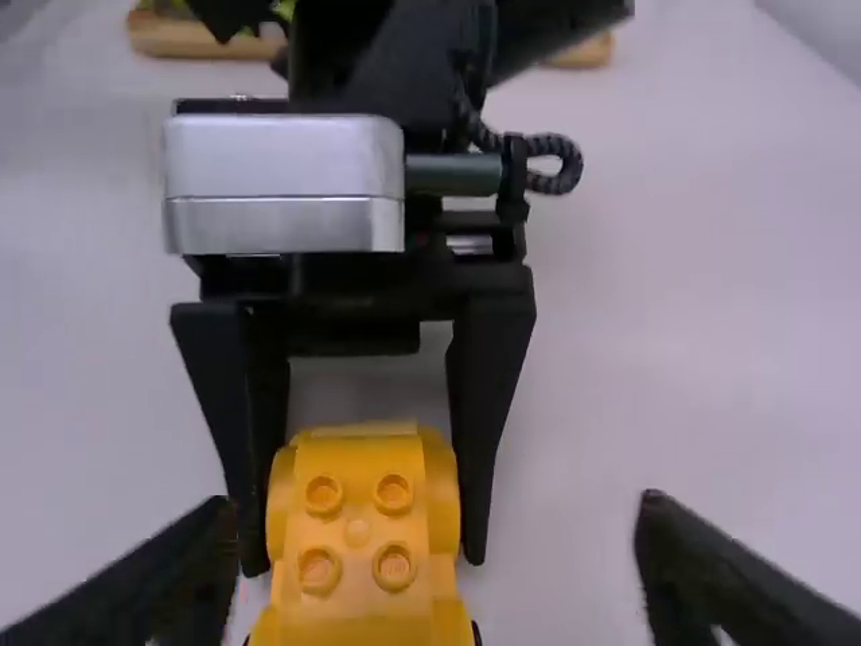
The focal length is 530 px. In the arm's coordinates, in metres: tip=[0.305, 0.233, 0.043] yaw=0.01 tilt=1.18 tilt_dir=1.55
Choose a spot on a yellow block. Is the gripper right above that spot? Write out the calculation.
Yellow block: pixel (363, 512)
Spot straight below the gripper: (426, 571)
Gap right in the picture: about -0.015 m
Gap up in the picture: about 0.013 m
Picture right, in the arm's axes = (cos(yaw), sin(yaw)) = (cos(0.01), sin(0.01)) = (1.000, 0.010)
Picture up, in the arm's axes = (-sin(yaw), cos(yaw)) = (-0.010, 1.000)
Move = gap right * picture right + gap up * picture up = -0.015 * (1.000, 0.010) + 0.013 * (-0.010, 1.000) = (-0.015, 0.013) m
New position = tip + move = (0.305, 0.233) + (-0.015, 0.013) = (0.290, 0.246) m
Length of the move = sqrt((-0.015)^2 + 0.013^2) = 0.01985 m
Lined up (within 0.02 m)? 0.01985 < 0.02, so yes
